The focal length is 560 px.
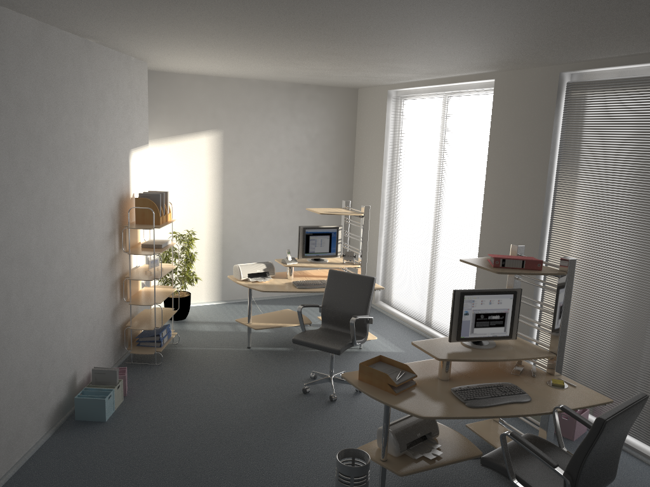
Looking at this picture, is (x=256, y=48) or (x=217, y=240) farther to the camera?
(x=217, y=240)

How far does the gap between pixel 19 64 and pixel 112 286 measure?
2.31m

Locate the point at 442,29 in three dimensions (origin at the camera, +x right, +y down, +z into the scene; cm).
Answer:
(73, -134, 353)

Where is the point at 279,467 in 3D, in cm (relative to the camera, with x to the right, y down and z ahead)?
(-32, 157, 396)

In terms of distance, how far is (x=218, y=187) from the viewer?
24.3 feet

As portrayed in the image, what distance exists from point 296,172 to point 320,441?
4324mm

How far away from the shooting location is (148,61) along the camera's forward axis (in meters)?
5.90

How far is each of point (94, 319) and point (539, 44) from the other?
166 inches

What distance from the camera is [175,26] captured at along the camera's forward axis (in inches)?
151

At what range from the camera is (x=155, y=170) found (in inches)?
276

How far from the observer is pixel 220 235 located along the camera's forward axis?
24.7 ft

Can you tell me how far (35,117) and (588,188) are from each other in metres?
4.28

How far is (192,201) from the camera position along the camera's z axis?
23.9 ft

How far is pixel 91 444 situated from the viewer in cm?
414

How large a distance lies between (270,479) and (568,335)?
286 centimetres

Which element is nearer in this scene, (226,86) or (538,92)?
(538,92)

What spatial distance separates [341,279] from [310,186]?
2901mm

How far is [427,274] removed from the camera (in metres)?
6.78

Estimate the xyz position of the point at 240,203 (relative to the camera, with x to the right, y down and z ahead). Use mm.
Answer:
(-1139, -533, 7568)

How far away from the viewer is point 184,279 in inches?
269

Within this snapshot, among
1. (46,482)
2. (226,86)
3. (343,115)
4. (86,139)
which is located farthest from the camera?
(343,115)

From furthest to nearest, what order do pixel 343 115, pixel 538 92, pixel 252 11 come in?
pixel 343 115, pixel 538 92, pixel 252 11

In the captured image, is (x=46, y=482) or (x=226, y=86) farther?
(x=226, y=86)
